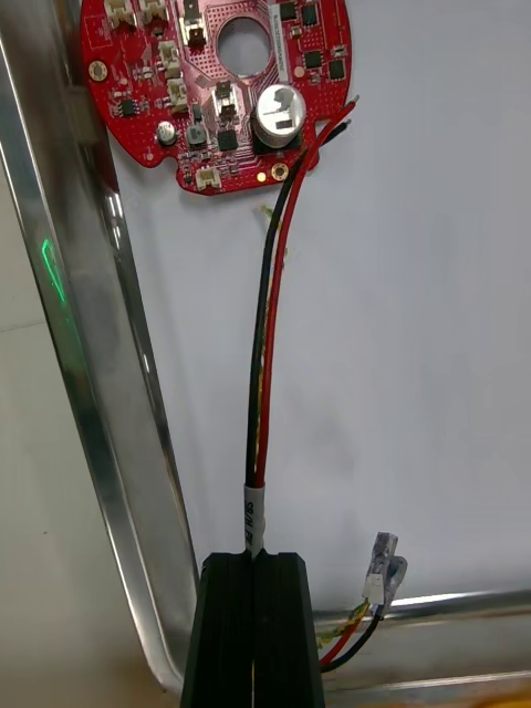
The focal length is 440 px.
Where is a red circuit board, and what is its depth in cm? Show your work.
Location: (126, 74)
Opposite edges: (93, 97), (345, 97)
Size in pixels = 345 - 93 = 252 px
Actual size ≈ 8.6 cm
Depth = focal length · actual size / size in pixels = 440 · 8.6 / 252 = 15.0 cm
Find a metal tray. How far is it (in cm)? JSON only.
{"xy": [60, 170], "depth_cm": 14.5}
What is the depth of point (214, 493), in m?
0.19
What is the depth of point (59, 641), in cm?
21.7
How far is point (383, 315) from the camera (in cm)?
17.0
